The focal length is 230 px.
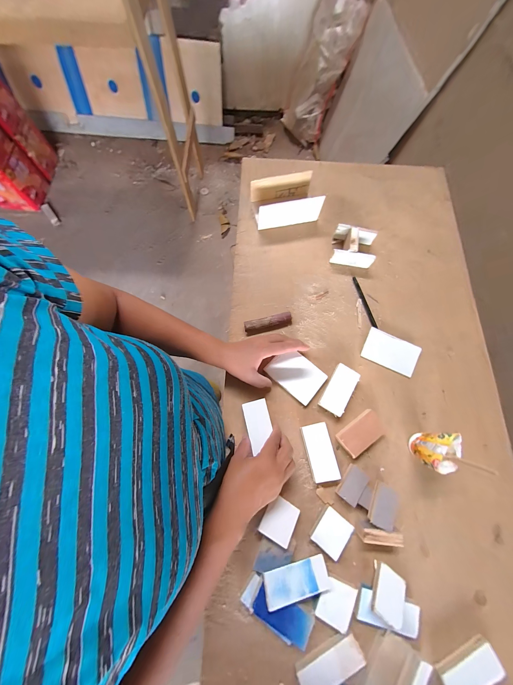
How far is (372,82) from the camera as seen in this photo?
1179 millimetres

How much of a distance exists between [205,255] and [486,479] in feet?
4.761

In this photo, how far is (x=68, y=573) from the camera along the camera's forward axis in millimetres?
142

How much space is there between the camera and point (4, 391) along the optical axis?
142 millimetres

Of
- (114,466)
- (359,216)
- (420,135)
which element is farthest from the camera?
(420,135)

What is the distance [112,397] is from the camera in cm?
19.7

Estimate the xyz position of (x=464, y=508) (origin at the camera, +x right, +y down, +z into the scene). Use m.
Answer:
(0.349, 0.278, 0.388)

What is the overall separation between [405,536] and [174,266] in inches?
57.57

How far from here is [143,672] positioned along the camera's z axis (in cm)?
23.4

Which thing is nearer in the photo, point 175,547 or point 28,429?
point 28,429

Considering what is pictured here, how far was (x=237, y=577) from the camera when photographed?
0.356 metres

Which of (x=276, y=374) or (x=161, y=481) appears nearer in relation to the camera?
(x=161, y=481)

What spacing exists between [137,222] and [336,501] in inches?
66.76

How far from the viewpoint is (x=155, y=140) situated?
5.241 feet

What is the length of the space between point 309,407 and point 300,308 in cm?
20.0

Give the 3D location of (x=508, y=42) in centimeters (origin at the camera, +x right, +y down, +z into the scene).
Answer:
(68.8, -81.8, 63.2)

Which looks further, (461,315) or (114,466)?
(461,315)

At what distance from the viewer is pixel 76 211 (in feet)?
4.659

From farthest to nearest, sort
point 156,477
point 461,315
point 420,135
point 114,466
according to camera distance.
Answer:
point 420,135 → point 461,315 → point 156,477 → point 114,466

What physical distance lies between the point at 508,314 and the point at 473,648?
30.26 inches

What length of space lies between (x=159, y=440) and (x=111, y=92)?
2.206 m

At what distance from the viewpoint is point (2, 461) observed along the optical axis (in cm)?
13.1

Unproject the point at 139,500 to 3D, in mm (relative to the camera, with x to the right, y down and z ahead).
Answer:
(-97, 130, 191)
